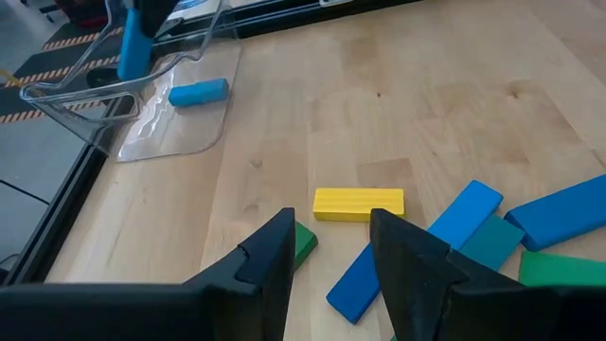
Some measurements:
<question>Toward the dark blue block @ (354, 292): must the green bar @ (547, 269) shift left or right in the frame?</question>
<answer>left</answer>
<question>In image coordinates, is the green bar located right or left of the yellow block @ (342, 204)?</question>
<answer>right</answer>
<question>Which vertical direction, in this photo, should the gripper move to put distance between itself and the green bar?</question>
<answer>up</answer>
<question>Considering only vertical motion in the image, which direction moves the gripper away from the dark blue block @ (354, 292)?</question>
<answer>up</answer>
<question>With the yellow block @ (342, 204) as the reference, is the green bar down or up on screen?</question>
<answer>down</answer>
